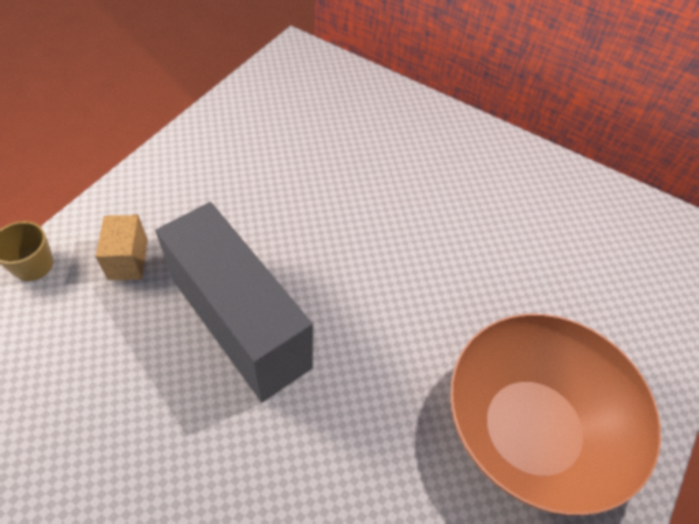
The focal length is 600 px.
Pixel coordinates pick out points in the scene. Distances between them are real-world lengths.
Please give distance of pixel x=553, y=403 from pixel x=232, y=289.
36.7 centimetres
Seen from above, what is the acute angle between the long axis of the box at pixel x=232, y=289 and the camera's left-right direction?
52 deg
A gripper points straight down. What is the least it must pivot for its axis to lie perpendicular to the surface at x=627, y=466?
54 deg
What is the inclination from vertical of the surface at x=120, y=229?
90 deg
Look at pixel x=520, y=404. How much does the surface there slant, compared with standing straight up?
90 deg
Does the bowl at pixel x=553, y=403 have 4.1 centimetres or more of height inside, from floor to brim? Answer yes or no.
yes
